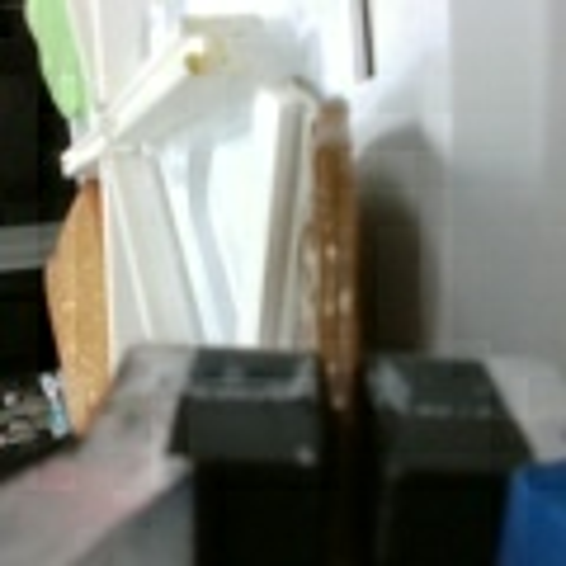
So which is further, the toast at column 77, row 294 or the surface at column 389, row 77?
the toast at column 77, row 294
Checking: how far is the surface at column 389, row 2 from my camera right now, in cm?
9.1 cm
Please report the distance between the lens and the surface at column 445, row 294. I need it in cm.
8.3 cm
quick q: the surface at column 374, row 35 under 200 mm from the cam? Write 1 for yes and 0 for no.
1
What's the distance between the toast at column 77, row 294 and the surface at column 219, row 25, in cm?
19.5 cm
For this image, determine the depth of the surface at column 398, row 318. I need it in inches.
3.7 in
